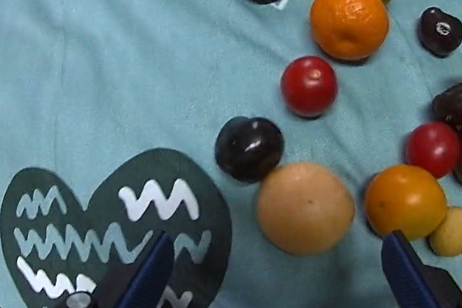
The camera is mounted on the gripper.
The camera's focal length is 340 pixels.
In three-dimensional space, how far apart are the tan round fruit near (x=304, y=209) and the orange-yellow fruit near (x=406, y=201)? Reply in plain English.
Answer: Looks like 4.6 cm.
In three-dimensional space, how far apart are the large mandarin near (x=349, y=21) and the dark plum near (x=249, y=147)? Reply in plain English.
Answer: Looks like 8.6 cm.
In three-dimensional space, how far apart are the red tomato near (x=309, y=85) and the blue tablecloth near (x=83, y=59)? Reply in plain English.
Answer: Looks like 14.3 cm.
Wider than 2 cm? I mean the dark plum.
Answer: yes
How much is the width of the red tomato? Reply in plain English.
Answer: My estimate is 2.9 cm.
